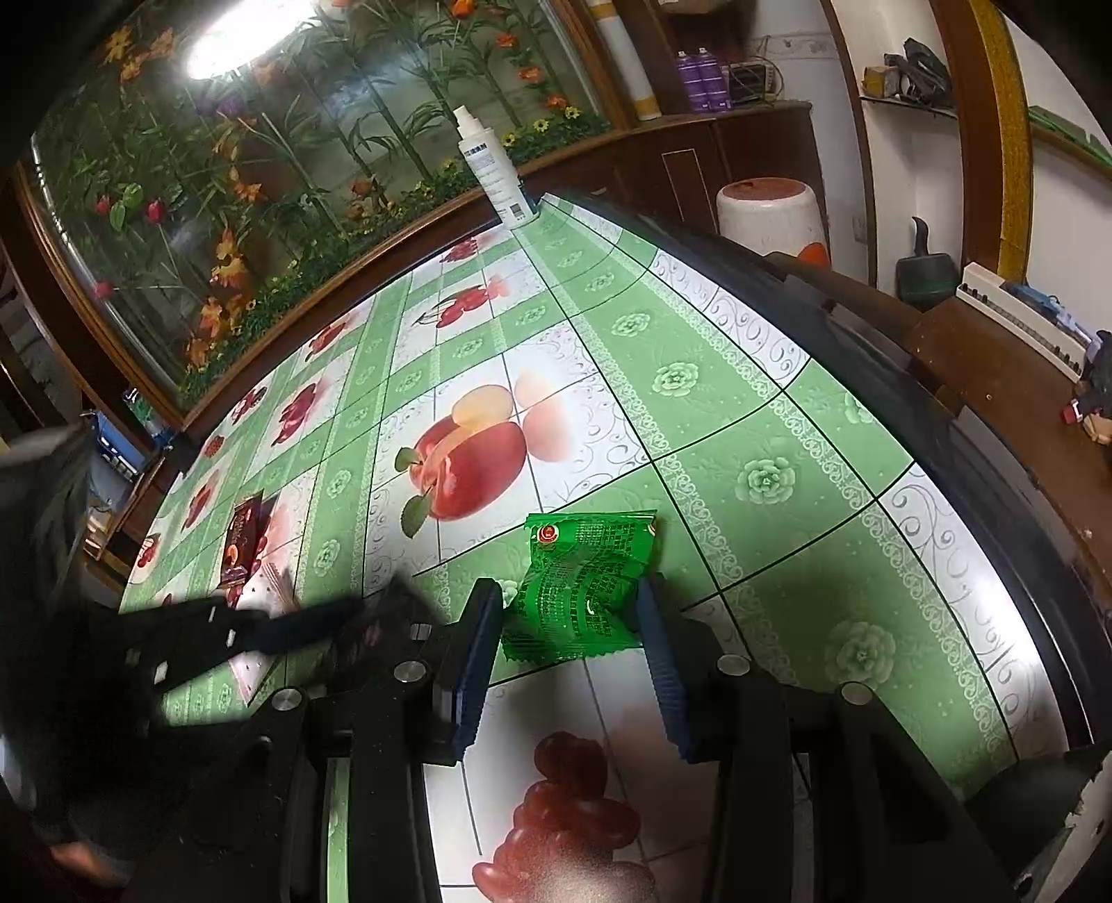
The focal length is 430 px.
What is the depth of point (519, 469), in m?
0.186
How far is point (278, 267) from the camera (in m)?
0.985
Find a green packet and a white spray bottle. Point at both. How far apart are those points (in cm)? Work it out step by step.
Green packet: at (589, 562), depth ≈ 12.1 cm
White spray bottle: at (480, 145), depth ≈ 36.7 cm
Gap in the image plane ≈ 41.1 cm
Depth gap = 36.7 - 12.1 = 24.6 cm
Straight-line distance = √(gap in the image plane² + depth gap²) = √(41.1² + 24.6²) = 47.9 cm
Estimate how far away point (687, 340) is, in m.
0.194
